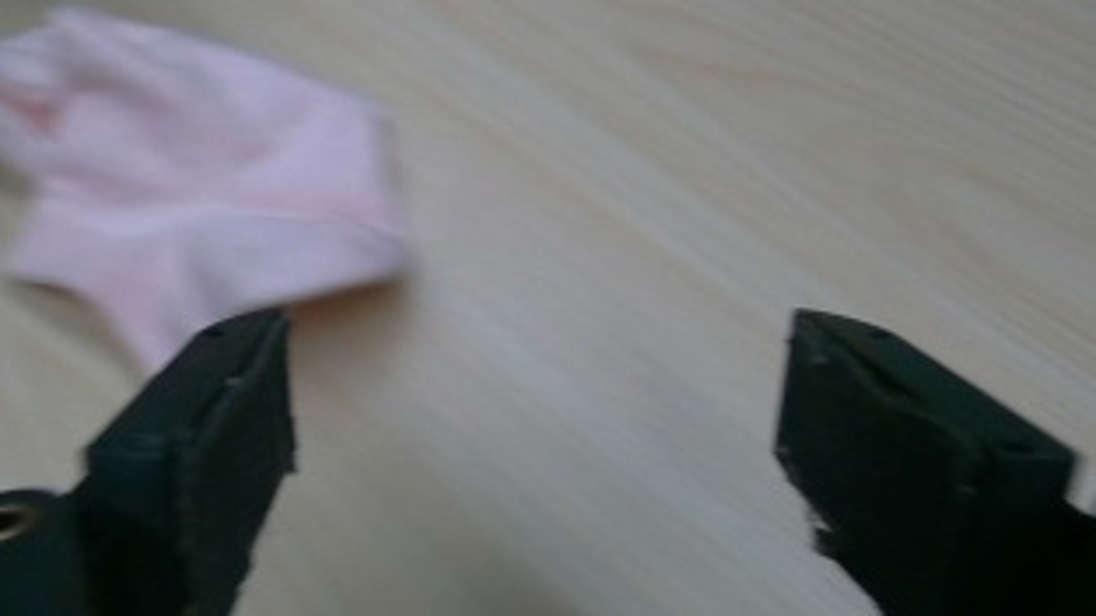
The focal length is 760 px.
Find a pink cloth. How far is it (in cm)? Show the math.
Position in the image: (201, 162)
Edges: (26, 222), (349, 95)
Size in pixels = √((349 - 26)² + (222 - 95)²) = 347 px
Actual size ≈ 8.8 cm
Depth = focal length · actual size / size in pixels = 760 · 8.8 / 347 = 19.3 cm
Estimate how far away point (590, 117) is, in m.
0.210
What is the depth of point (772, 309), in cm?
18.1
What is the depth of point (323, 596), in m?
0.147
